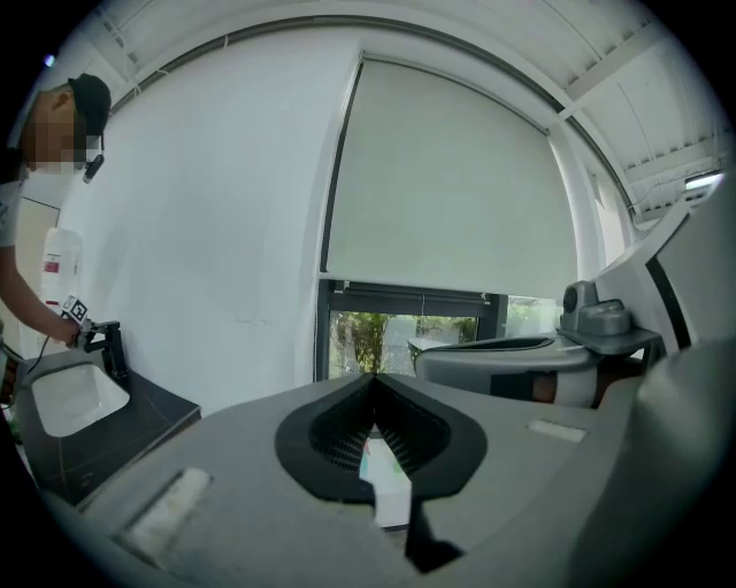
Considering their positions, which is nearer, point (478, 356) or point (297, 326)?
point (478, 356)

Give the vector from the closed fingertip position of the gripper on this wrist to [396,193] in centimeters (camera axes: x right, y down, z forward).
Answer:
(8.5, -39.0, 43.1)

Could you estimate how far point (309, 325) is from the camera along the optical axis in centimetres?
51.8

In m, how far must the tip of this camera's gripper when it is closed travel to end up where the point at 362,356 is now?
0.696

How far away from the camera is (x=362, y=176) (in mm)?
532

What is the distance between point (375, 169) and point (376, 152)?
8.3cm

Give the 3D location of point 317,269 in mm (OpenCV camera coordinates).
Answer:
(-160, -71, 528)

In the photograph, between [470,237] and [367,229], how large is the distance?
376 mm

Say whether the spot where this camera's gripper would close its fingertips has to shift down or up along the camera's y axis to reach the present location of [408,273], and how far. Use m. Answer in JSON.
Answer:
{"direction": "up", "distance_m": 0.112}

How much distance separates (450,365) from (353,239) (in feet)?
1.623

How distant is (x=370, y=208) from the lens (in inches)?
21.09

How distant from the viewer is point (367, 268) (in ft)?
1.760

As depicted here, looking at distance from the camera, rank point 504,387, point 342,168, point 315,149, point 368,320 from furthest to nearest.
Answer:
point 368,320, point 342,168, point 315,149, point 504,387

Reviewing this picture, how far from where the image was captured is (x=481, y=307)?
671 mm

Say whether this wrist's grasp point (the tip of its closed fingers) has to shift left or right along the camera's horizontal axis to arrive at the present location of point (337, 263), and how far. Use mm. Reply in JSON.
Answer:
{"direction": "left", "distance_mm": 106}

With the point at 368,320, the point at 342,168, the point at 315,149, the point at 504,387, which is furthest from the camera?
the point at 368,320

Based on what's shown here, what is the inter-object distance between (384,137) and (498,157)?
0.558m

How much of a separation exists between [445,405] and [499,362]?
1.71 inches

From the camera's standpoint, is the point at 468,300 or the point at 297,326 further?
the point at 468,300

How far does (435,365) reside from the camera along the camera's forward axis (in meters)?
0.105

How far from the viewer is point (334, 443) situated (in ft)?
0.214

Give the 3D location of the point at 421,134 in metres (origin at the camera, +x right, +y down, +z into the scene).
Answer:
(0.216, -0.649, 0.553)

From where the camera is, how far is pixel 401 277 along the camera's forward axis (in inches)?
21.45

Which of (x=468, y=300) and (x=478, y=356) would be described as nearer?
(x=478, y=356)

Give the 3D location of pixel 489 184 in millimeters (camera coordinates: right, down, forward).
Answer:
(505, -454, 574)

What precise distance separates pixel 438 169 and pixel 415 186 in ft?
0.456

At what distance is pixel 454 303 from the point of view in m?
0.658
